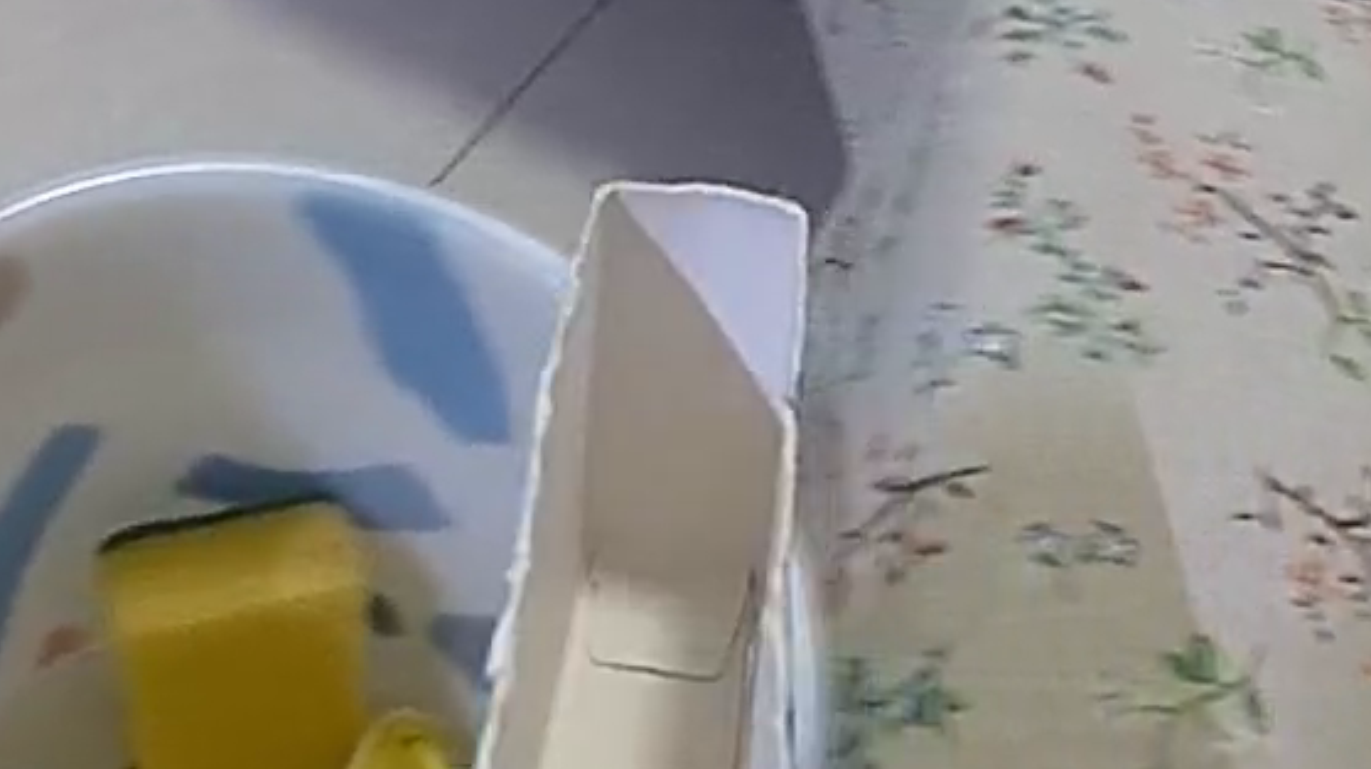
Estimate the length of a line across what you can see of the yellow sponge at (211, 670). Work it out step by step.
Physical size: about 5.8 cm
Opposite edges: (121, 688), (365, 641)
Apparent size = sqrt((365 - 121)^2 + (688 - 641)^2) = 248 px
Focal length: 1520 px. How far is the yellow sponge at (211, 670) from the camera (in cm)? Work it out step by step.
Depth = focal length * physical size / apparent size = 1520 * 5.8 / 248 = 35.5 cm
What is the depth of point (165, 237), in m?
0.275
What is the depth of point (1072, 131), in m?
0.331
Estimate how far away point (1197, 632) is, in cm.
26.0
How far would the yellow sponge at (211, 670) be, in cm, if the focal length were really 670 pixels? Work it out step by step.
Depth = focal length * physical size / apparent size = 670 * 5.8 / 248 = 15.7 cm
